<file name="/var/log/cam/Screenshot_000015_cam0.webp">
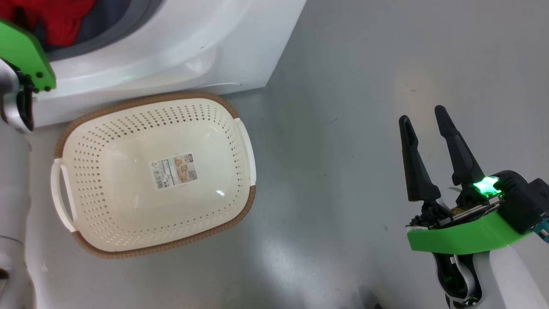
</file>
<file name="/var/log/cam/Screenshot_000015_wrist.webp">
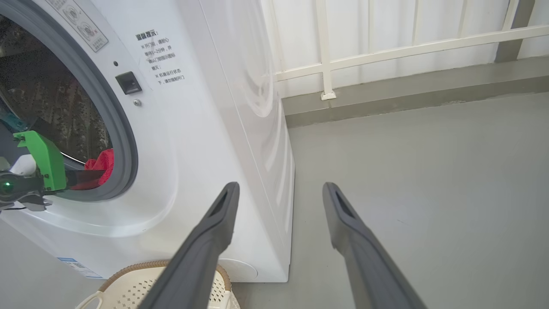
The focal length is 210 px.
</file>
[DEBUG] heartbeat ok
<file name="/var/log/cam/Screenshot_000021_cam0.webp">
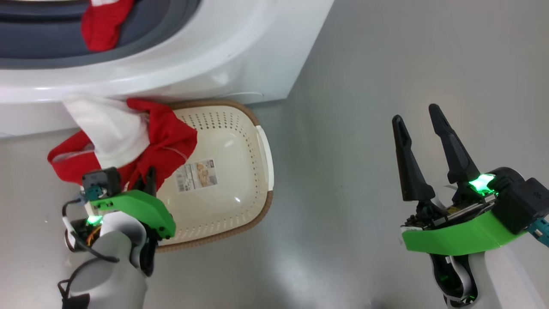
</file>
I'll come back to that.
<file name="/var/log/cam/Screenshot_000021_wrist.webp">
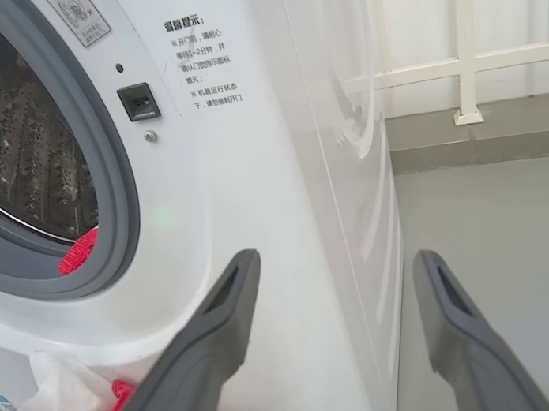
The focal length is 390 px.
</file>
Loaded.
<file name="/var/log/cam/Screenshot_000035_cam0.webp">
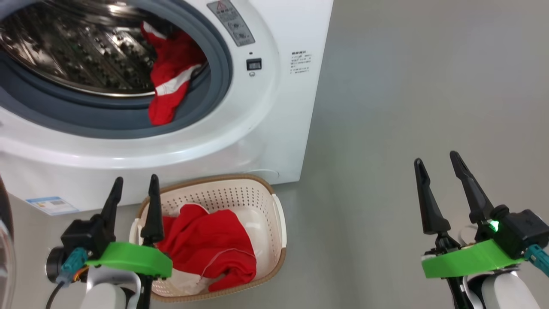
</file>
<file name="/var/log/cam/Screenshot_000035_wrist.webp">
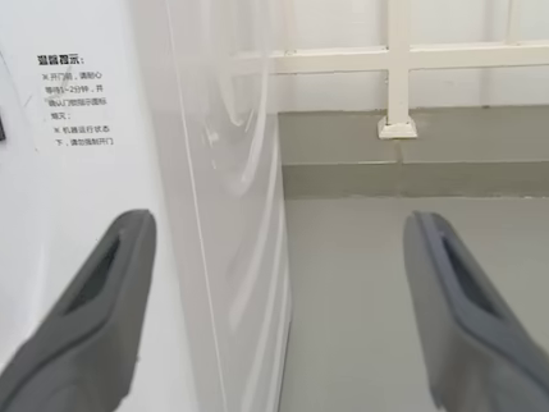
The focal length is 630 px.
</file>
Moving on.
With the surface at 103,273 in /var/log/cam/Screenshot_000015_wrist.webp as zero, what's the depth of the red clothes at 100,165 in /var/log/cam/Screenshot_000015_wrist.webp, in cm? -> approximately -15.1 cm
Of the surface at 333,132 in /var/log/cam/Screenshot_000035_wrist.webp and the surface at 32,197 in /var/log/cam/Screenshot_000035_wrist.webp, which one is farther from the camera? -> the surface at 333,132 in /var/log/cam/Screenshot_000035_wrist.webp
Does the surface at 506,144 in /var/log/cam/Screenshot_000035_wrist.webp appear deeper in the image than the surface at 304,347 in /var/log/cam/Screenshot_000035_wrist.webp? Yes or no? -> yes
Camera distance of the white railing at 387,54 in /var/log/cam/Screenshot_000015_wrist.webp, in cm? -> approximately 98.4 cm
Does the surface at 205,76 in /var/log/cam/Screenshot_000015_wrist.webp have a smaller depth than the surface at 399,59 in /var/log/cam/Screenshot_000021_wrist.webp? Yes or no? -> yes
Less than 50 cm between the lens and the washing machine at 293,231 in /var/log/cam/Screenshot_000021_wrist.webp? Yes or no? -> yes
